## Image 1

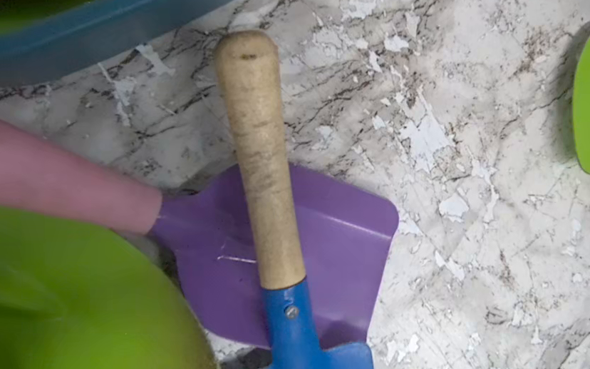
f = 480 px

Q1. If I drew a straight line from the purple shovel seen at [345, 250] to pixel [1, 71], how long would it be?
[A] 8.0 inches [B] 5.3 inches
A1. B

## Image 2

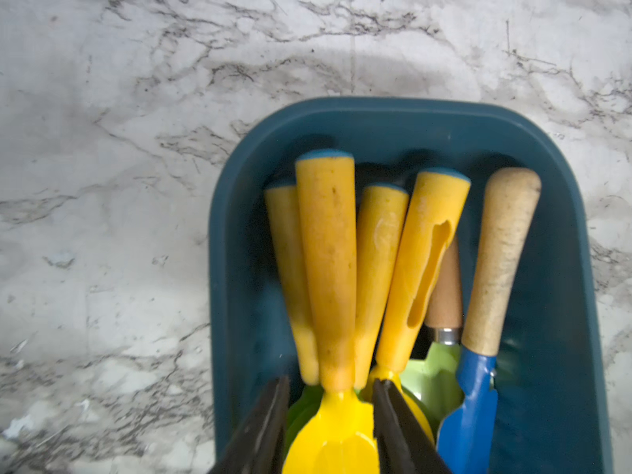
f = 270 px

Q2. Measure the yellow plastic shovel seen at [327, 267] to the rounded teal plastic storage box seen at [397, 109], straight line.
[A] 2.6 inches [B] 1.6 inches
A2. A

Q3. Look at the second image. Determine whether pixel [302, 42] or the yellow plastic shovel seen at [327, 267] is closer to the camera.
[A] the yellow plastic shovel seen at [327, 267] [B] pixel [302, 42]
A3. A

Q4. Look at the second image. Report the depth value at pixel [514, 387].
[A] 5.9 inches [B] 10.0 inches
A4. A

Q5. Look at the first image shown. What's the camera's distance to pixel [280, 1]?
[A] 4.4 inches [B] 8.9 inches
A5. B

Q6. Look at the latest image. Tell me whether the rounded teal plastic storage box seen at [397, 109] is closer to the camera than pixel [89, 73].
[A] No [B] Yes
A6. B

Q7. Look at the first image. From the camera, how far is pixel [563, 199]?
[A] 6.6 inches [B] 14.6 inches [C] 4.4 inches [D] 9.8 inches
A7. D

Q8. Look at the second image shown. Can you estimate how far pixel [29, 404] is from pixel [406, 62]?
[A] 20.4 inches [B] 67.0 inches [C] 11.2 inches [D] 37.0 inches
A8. C

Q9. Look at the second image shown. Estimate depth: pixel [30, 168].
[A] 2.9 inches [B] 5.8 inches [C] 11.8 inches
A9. B

